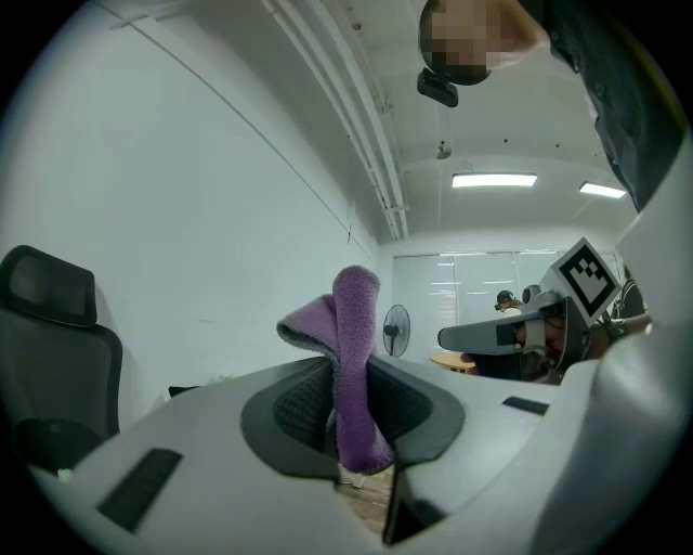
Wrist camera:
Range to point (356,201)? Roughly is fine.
~7 feet
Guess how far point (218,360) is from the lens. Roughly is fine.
~2 feet
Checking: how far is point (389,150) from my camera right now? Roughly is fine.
~4 feet
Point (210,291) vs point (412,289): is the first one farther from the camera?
no
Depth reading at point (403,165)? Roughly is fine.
~7 feet
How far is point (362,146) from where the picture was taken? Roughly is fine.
~4 feet
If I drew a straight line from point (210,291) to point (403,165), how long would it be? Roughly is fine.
~9 feet
